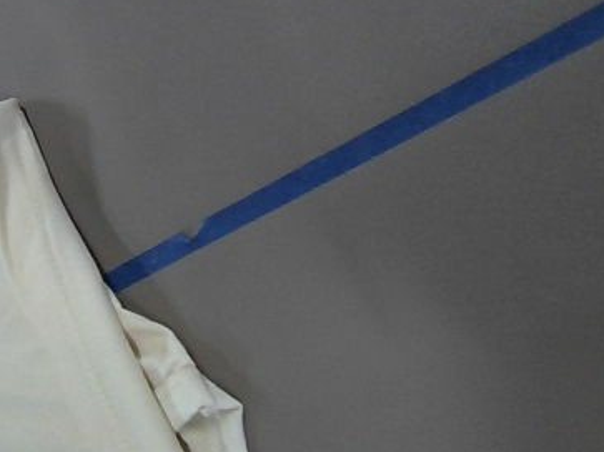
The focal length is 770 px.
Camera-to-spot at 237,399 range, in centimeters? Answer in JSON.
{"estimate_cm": 30.9}

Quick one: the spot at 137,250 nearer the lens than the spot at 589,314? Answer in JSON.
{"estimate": false}

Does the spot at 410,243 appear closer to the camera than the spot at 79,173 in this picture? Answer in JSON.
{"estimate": true}

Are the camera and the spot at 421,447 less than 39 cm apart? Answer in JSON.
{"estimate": true}

